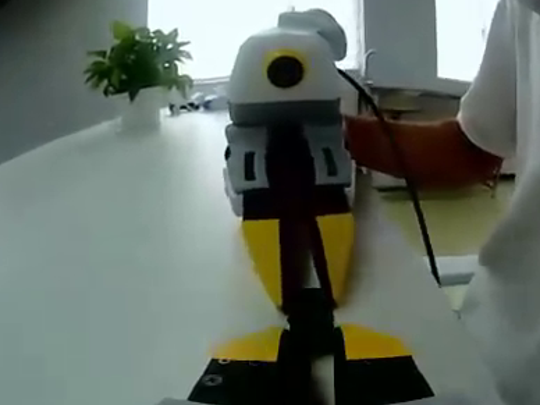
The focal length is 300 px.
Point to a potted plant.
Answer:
(135, 66)

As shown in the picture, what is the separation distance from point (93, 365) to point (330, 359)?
0.382 feet

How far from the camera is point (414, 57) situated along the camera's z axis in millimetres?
1920

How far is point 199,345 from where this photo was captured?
13.0 cm

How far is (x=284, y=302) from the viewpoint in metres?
0.15

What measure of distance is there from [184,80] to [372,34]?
5.569ft

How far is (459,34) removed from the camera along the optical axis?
5.882ft

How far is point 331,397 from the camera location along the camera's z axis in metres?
0.10

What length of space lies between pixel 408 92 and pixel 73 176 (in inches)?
88.41

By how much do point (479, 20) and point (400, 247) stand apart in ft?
9.12

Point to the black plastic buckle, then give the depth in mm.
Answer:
(311, 319), 134 mm

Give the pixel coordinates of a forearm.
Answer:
[422, 149]

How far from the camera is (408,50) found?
1.90 meters

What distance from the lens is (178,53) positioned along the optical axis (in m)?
0.85

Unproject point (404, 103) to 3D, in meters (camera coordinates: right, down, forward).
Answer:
(1.021, -0.762, 2.017)

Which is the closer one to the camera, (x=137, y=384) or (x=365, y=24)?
(x=137, y=384)

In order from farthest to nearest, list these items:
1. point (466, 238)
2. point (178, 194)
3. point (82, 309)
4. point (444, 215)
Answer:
point (444, 215) > point (466, 238) > point (178, 194) > point (82, 309)

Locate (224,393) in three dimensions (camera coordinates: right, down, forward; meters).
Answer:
(-0.014, 0.052, 0.068)

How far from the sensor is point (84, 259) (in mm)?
201

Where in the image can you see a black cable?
(418, 210)

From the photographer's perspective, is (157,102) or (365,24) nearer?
(157,102)

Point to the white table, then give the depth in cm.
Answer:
[52,260], 19.8 cm
